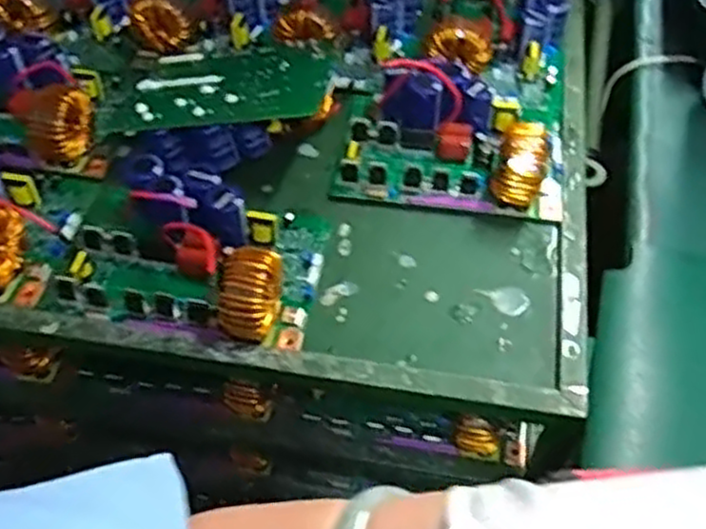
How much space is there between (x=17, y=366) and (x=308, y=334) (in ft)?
0.883

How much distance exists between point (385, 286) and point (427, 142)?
6.10 inches

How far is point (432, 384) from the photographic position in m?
0.541

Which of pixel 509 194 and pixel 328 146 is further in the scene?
pixel 328 146

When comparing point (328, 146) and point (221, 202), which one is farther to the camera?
point (328, 146)

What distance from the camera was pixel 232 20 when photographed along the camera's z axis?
0.769 meters

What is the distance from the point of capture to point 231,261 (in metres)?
0.530

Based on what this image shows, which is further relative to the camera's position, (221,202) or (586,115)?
(586,115)

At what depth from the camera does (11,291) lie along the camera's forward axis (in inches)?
23.21

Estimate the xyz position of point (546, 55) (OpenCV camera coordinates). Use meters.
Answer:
(0.193, -0.208, 0.750)

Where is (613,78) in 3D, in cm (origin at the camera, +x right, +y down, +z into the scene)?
(26.3, -18.8, 76.1)

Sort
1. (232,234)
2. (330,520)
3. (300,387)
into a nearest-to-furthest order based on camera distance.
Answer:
(330,520) < (232,234) < (300,387)

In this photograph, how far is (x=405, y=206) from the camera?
25.43 inches

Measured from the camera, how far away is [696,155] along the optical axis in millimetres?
677

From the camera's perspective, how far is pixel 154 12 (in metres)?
0.744

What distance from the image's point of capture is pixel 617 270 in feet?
1.963

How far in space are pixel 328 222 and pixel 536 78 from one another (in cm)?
26.7

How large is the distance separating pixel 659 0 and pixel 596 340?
0.469m

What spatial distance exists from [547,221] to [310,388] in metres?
0.254

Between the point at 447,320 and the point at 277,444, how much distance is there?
0.634ft

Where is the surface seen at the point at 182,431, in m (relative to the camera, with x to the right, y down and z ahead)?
(-0.158, 0.155, 0.698)

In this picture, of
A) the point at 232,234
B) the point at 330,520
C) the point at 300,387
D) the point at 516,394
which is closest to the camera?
the point at 330,520

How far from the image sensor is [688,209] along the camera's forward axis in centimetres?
64.0
